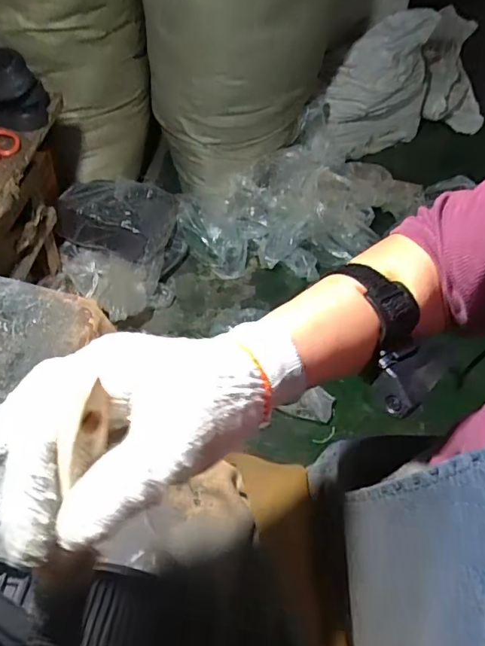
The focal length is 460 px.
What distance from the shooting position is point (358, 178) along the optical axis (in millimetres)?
1443

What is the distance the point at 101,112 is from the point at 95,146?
0.097 metres

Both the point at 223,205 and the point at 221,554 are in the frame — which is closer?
the point at 221,554

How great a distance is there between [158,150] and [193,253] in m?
0.410

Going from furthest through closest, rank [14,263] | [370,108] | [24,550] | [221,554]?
[370,108], [14,263], [221,554], [24,550]

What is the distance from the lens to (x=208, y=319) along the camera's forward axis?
4.094 ft

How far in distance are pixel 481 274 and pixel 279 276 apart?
1.034m

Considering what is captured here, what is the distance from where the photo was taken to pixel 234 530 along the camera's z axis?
41.1cm

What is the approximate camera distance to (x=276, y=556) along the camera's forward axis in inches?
15.97

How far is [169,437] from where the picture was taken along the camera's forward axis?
7.94 inches

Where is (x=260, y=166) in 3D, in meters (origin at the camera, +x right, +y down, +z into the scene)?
(0.054, -0.505, 1.476)

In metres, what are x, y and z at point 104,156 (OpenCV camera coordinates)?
(-0.425, -0.510, 1.365)

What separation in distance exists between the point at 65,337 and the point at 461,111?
208.5cm

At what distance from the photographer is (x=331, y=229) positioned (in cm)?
135.0

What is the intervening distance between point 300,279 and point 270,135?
18.00 inches

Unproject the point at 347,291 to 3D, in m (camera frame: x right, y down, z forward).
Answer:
(0.072, -0.022, 0.325)

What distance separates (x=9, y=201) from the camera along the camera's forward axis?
29.39 inches

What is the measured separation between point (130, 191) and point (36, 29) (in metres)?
0.434

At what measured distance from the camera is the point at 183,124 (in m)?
1.383

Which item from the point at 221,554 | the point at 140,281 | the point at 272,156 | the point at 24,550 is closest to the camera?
the point at 24,550

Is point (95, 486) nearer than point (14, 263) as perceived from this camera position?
Yes

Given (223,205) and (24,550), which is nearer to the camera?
(24,550)

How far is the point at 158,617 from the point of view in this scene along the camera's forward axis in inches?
14.69
